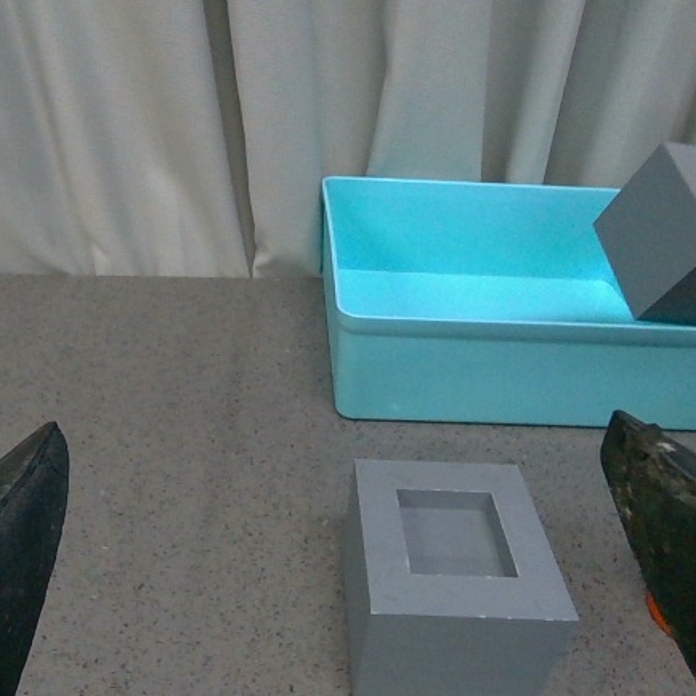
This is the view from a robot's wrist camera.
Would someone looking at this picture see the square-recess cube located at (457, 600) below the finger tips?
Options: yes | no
yes
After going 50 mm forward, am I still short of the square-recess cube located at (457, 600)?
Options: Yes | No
Yes
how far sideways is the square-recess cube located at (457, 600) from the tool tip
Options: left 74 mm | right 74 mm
right 74 mm
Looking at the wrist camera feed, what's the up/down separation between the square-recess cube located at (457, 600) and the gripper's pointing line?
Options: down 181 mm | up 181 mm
down 181 mm
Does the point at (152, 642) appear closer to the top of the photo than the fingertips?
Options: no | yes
no
